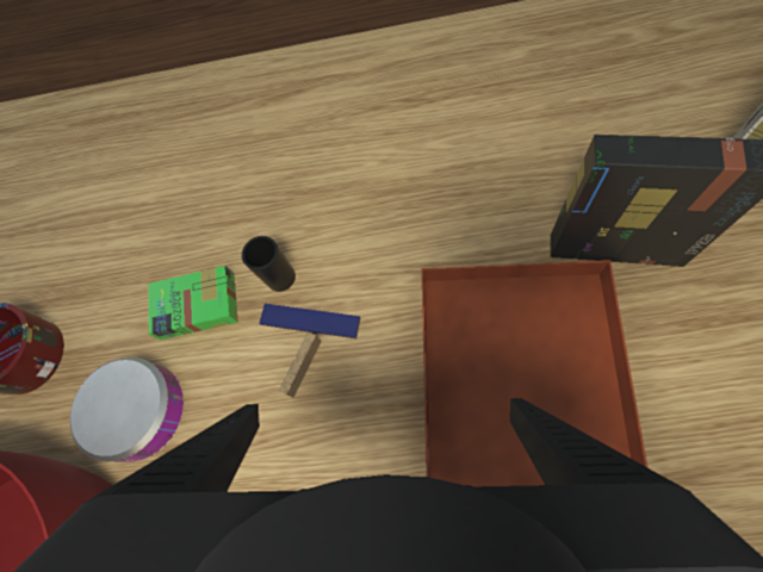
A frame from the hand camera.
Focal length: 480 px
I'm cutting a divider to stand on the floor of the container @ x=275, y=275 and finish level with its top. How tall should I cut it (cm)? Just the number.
5
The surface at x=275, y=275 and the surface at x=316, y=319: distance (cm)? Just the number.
5
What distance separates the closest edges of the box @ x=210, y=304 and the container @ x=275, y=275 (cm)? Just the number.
3
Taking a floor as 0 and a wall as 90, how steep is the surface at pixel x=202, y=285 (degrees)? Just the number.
0
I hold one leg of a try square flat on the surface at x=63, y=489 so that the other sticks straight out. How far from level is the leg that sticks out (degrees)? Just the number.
2
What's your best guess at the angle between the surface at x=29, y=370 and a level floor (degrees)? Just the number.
89
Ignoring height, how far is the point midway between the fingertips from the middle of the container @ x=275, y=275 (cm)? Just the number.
20
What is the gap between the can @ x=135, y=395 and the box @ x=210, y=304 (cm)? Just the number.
2
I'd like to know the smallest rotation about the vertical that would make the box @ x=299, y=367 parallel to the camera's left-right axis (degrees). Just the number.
66
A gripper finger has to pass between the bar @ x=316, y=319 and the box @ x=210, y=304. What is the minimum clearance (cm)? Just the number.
2
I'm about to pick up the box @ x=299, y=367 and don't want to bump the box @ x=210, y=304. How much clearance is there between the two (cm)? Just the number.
7
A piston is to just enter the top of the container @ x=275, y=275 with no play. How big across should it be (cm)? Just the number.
3
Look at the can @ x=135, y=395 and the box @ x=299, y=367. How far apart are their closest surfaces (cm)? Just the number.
9
